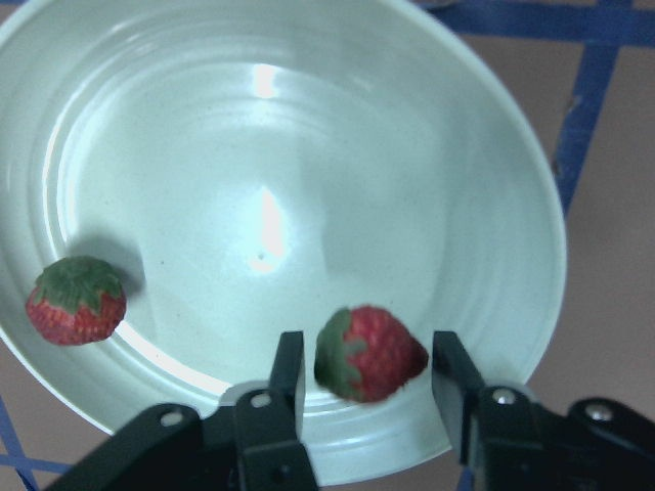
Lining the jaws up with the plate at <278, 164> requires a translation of 32 mm left and 63 mm up.
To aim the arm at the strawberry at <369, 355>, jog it 1 mm left and 12 mm up.
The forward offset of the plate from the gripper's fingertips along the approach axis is 25 mm.
